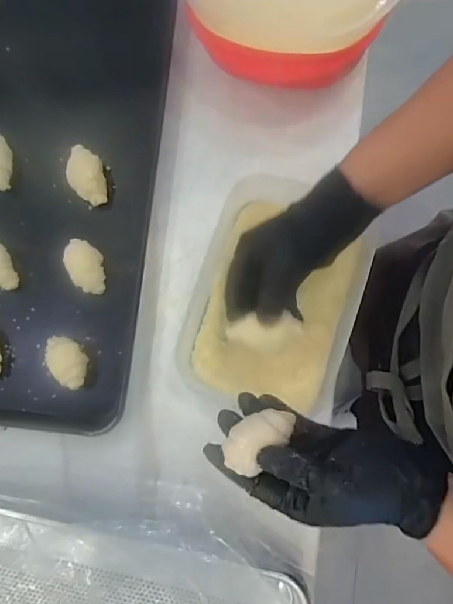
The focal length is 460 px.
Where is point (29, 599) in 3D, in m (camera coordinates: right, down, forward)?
(-0.193, 0.291, 0.449)

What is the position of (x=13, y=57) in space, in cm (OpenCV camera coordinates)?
(-25.7, -29.5, 55.5)

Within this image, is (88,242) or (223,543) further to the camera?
(88,242)

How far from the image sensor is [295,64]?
0.447 metres

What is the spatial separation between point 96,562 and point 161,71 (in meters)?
0.537

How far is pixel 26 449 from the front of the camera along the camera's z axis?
0.507 meters

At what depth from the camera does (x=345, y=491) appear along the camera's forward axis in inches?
12.17

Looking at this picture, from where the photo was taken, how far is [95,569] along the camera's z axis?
1.462 ft

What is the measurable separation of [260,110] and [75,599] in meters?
0.549

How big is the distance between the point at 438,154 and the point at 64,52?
454mm

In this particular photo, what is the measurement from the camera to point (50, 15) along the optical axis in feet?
1.793

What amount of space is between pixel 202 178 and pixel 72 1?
0.268 metres

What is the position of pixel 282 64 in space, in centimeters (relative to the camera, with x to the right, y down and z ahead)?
(5.5, -23.2, 44.9)

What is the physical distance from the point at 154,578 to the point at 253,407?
0.214 meters

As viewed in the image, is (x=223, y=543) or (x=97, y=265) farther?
(x=97, y=265)

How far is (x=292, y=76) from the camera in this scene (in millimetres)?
458

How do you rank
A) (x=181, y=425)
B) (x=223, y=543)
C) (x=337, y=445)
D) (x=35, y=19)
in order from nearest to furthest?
(x=337, y=445), (x=223, y=543), (x=181, y=425), (x=35, y=19)

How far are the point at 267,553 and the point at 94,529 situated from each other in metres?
0.160

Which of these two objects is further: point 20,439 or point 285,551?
point 20,439

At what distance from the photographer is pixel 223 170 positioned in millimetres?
526

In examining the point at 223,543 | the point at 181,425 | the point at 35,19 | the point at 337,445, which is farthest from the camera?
the point at 35,19

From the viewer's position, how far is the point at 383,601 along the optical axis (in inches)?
54.37

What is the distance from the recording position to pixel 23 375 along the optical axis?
19.88 inches
